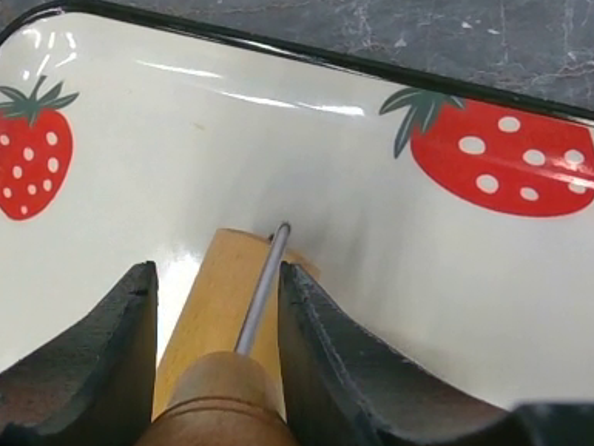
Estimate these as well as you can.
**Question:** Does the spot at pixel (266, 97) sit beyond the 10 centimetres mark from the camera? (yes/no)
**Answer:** yes

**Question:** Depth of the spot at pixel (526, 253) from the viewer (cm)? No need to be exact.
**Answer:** 25 centimetres

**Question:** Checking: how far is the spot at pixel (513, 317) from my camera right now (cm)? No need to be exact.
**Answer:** 25 centimetres

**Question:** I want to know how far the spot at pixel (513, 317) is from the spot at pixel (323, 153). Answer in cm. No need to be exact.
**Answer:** 9 centimetres

